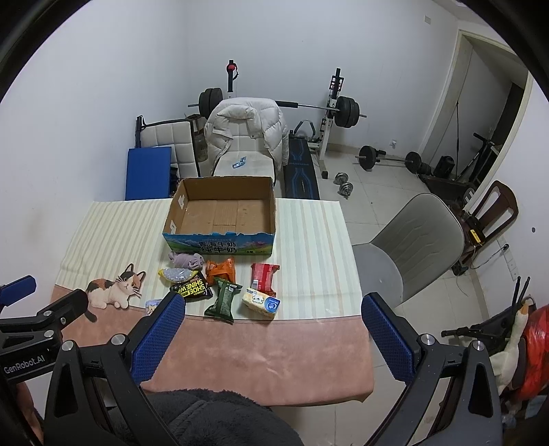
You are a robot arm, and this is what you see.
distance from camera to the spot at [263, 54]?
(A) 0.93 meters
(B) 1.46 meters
B
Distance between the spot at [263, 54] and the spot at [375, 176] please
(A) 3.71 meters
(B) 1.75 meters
B
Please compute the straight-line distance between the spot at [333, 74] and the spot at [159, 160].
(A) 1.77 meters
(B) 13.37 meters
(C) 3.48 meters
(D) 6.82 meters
A
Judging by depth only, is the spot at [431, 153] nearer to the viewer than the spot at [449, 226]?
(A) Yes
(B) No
B
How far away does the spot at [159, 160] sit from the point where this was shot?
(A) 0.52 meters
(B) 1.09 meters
B
